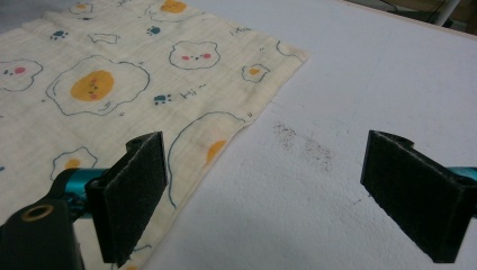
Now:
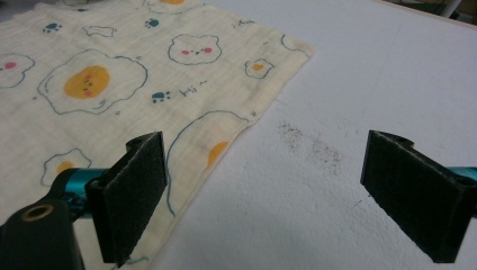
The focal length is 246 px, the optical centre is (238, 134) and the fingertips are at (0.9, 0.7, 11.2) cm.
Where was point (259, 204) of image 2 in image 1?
[255, 197]
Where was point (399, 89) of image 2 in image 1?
[389, 92]
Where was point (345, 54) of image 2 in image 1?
[338, 59]
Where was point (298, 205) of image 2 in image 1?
[292, 198]
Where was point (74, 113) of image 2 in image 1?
[81, 114]
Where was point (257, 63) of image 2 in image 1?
[254, 68]
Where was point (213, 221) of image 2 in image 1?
[211, 212]
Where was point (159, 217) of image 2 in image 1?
[161, 209]
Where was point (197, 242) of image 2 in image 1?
[197, 232]
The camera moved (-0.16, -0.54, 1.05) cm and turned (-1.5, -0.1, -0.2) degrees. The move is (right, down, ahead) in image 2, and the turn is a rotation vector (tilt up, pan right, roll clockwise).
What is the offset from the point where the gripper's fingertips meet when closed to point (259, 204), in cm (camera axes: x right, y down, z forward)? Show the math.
Same point in image 1: (255, 197)
Lens distortion: small
Without the rotation = (255, 197) rotated by (1.5, 0.1, 0.2) degrees = (255, 190)
Parallax in y = 190 - 204 = -14 px
Pixels from centre = 190 - 134 = 56 px
Depth = (focal length · move down - pixels from centre · move ahead) / parallax = (246 · (-0.54) - 56 · 1.05) / (-14) = (-132.84 - 58.8) / (-14) = -191.64 / (-14) = 13.7 cm
Right of the camera = (x - centre x) · depth / focal length = (259 - 238) · 13.7 / 246 = 1.2 cm
Down from the camera = (y - centre y) · depth / focal length = (204 - 134) · 13.7 / 246 = 3.9 cm
From the fingertips = (right, down, depth) - fingertips = (1.2, 3.9, 13.7) - (0.9, 0.7, 11.2) = (0.3, 3.2, 2.5) cm
Would the fingertips close on that exact spot? no
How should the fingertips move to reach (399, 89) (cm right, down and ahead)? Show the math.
Same point in image 1: (389, 92)
Lens distortion: small
Without the rotation = (389, 92) rotated by (1.5, 0.1, 0.2) degrees = (390, 86)
Parallax in x = 390 - 399 = -9 px, too small to triangulate
Depth by eye ≈ 21.6 cm
Right of the camera ≈ 14.4 cm
Down from the camera ≈ -4.0 cm
From the fingertips = (right, down, depth) - fingertips = (14.4, -4.0, 21.6) - (0.9, 0.7, 11.2) = (13.5, -4.7, 10.4) cm
Would the fingertips close on that exact spot? no
